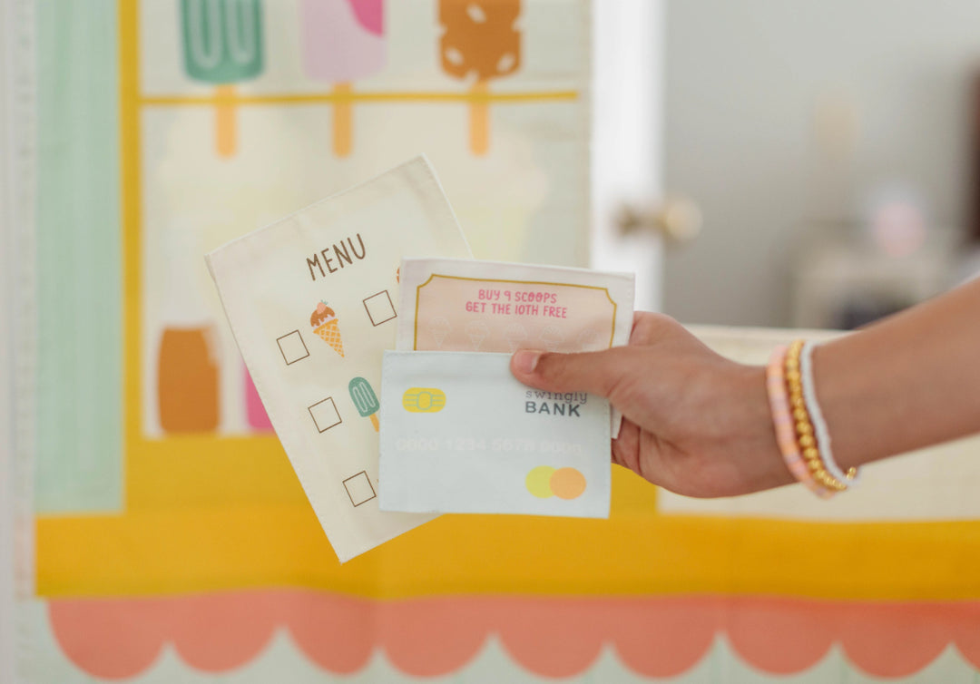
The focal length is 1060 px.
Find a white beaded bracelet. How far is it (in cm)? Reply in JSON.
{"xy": [818, 417], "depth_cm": 40.3}
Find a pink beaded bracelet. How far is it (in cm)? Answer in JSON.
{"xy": [787, 424], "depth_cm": 40.8}
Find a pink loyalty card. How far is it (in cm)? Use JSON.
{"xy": [513, 307], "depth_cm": 44.0}
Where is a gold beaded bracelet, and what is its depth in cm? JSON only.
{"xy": [805, 423], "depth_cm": 40.5}
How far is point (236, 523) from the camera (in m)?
0.53
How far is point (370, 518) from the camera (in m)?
0.46
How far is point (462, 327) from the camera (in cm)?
44.4
